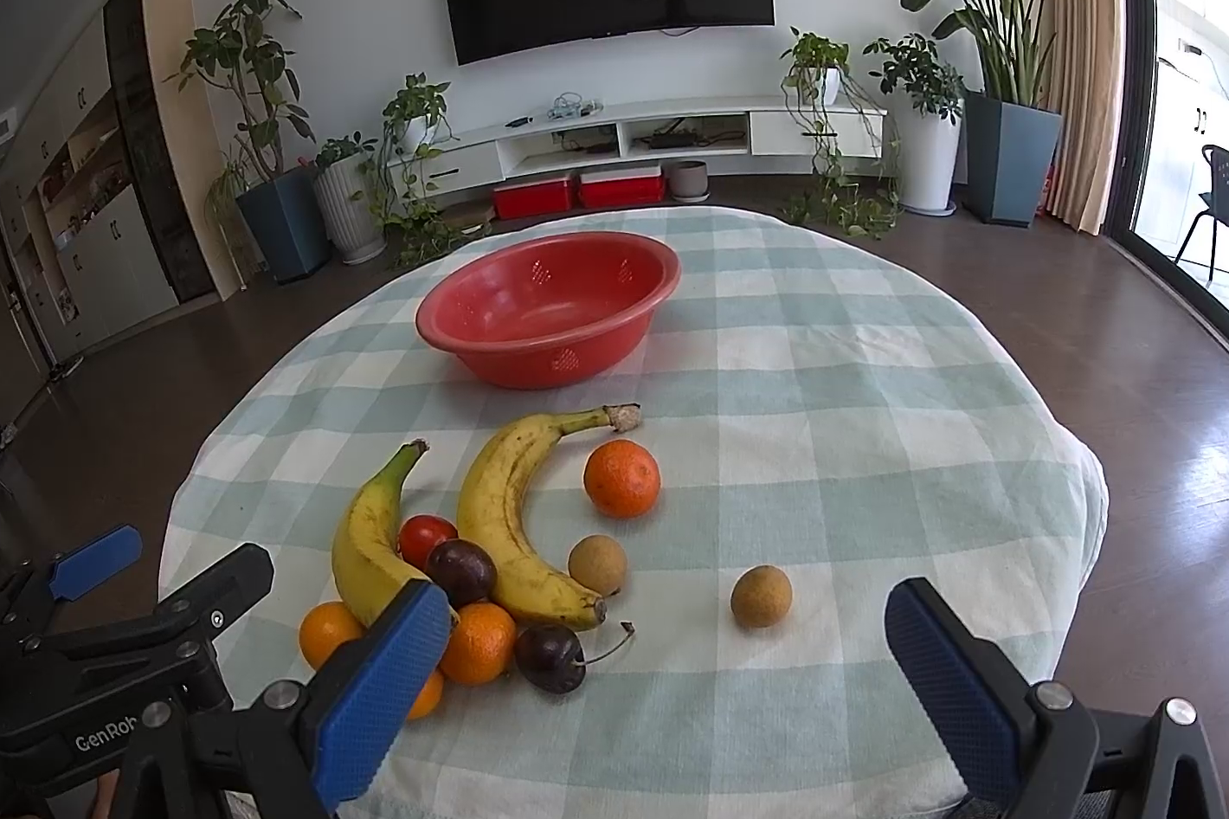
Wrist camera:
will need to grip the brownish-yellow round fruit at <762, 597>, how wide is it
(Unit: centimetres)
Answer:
2.5 cm
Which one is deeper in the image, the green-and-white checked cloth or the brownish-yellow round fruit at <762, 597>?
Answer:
the green-and-white checked cloth
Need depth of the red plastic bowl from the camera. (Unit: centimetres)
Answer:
44.2 cm
